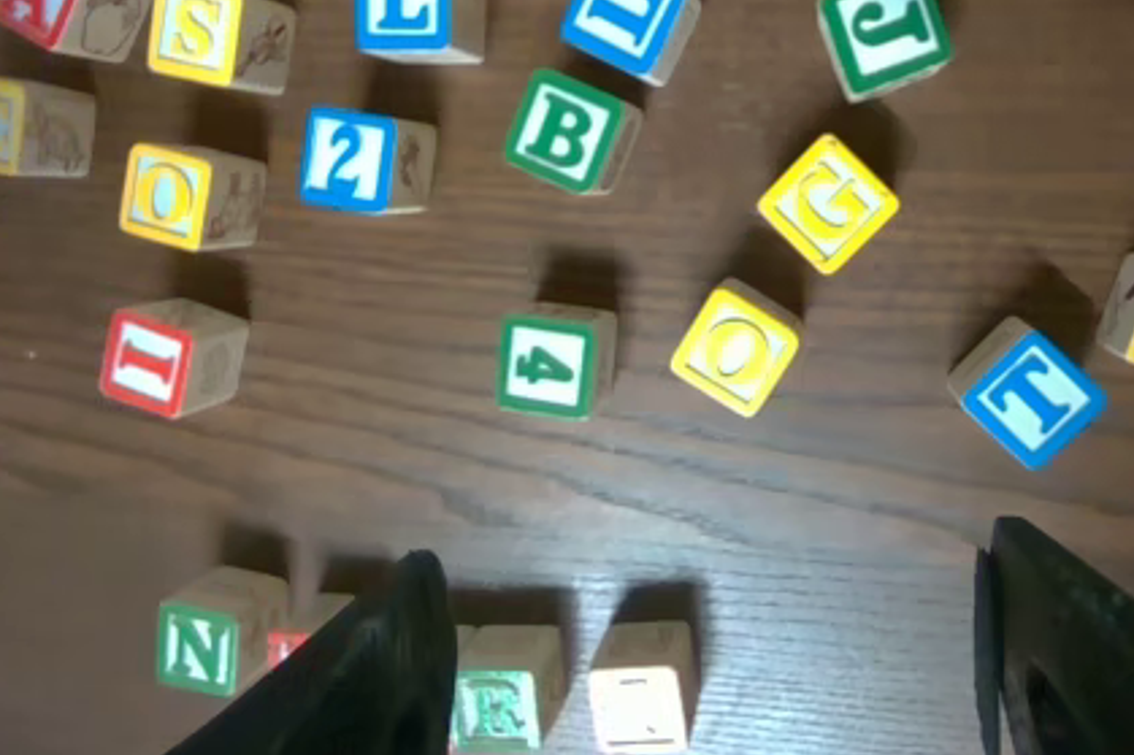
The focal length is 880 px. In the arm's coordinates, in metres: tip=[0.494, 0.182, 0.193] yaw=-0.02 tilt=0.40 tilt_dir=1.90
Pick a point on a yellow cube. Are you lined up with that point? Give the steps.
Yellow cube: at (734, 358)
Where the gripper would land: (775, 375)
Gap right in the picture ≈ -0.012 m
Gap up in the picture ≈ 0.005 m
Picture right, in the arm's axes = (cos(yaw), sin(yaw)) = (cos(-0.02), sin(-0.02)) = (1.000, -0.020)
Picture up, in the arm's axes = (-sin(yaw), cos(yaw)) = (0.020, 1.000)
Move = gap right × picture right + gap up × picture up = -0.012 × (1.000, -0.020) + 0.005 × (0.020, 1.000) = (-0.012, 0.005) m
Goal = tip + move = (0.494, 0.182) + (-0.012, 0.005) = (0.482, 0.187) m
Distance to move = √((-0.012)² + 0.005²) = 0.013 m
Lined up (within 0.02 m)? 0.013 < 0.02, so yes
